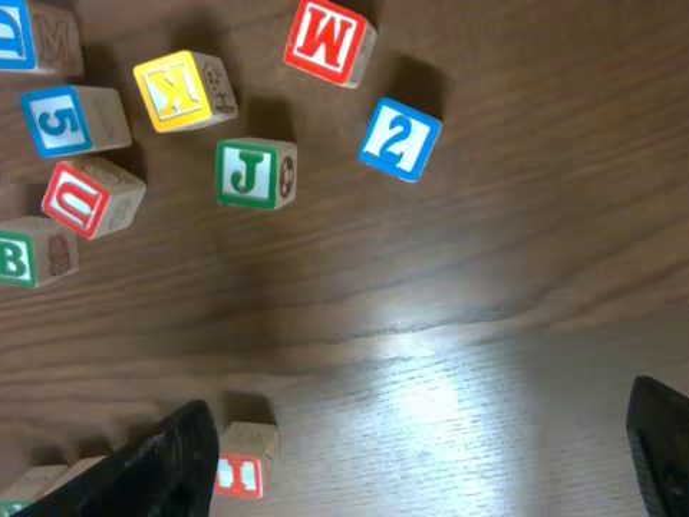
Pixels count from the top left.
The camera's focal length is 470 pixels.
How far is the yellowish cube @ (184,81) from where the fingertips are? Use centimetres. No need to be exact. Leave out the unit.
19

Is the green cube @ (257,162) less than 9cm from where the fingers end?
no

